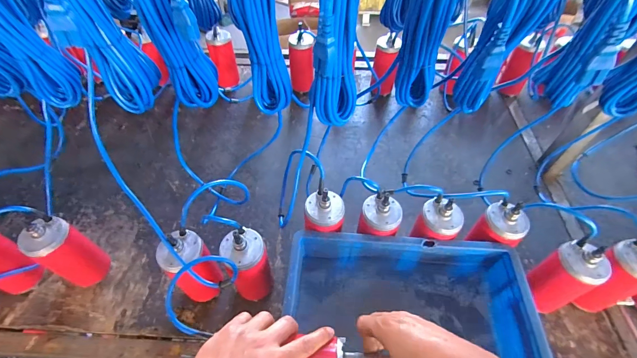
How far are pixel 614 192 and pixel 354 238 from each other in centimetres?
76.3

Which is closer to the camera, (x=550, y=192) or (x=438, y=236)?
(x=438, y=236)

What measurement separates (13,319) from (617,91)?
3.759 ft

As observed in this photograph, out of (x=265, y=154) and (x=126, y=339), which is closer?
(x=126, y=339)

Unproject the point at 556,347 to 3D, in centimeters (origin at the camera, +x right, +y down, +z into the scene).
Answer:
(45.4, 32.1, 61.3)

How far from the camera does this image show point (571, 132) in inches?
29.68

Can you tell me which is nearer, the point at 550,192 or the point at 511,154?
the point at 550,192

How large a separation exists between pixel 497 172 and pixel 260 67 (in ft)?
2.334

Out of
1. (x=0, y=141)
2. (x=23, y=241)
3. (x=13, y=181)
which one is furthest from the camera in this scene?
(x=0, y=141)

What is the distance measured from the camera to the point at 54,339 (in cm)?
60.3

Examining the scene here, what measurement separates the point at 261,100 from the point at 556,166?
0.763 metres

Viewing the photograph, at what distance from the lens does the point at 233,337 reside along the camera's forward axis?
0.388m

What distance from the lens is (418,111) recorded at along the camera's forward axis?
103.0 centimetres

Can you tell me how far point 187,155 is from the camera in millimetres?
896

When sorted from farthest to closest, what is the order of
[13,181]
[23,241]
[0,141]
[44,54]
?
1. [0,141]
2. [13,181]
3. [23,241]
4. [44,54]

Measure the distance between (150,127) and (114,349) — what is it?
61.7 cm

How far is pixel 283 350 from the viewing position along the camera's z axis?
384mm

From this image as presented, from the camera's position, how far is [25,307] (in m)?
0.646

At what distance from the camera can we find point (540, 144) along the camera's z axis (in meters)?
0.919

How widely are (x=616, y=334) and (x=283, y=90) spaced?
0.770 meters

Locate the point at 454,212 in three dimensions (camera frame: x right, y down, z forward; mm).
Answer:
(247, 61, 583)

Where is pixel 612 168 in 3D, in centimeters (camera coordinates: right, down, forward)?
(78.7, -2.8, 86.0)

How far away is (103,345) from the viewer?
23.82 inches
